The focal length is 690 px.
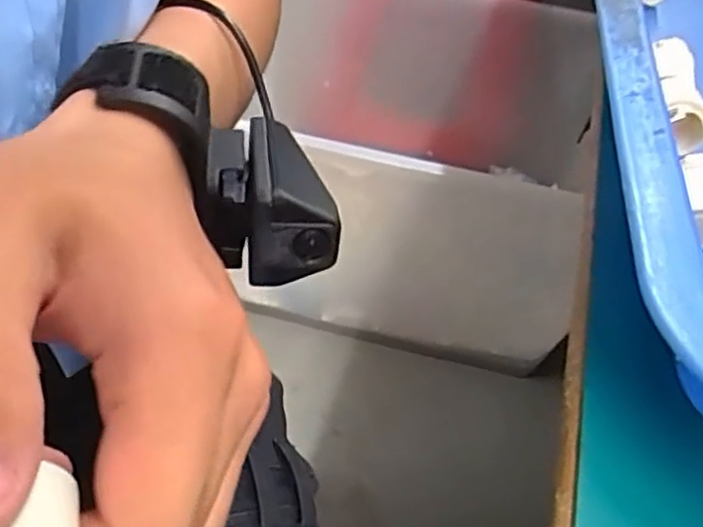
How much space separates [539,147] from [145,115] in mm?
1037

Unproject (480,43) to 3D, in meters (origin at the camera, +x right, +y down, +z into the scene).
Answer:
(0.217, -0.381, 1.263)

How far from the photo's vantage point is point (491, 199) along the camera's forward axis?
1.264m

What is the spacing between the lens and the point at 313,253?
0.210 m

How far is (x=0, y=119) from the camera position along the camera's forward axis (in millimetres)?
186

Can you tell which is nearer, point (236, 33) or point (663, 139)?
point (663, 139)

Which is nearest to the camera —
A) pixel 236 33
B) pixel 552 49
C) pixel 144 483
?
pixel 144 483

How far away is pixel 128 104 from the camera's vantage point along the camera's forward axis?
0.615 ft

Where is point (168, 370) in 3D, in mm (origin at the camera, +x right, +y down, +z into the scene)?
(-34, 20, 121)

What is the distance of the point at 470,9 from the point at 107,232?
1.246m

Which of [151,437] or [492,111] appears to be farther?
[492,111]

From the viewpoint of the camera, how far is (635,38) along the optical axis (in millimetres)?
265

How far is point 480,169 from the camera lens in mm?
1257

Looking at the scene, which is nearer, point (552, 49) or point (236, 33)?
point (236, 33)

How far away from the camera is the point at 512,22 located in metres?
1.218

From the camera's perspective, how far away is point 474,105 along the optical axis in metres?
1.269

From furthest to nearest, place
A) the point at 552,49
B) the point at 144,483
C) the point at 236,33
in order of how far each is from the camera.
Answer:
1. the point at 552,49
2. the point at 236,33
3. the point at 144,483

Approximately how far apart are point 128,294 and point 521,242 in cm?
114.5

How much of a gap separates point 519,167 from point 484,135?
0.282 ft

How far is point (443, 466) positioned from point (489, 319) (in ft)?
0.871

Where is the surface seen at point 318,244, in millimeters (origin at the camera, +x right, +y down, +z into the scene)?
(-11, -5, 210)

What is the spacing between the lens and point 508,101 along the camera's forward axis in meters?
1.218

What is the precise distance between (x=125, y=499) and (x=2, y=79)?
0.130 metres
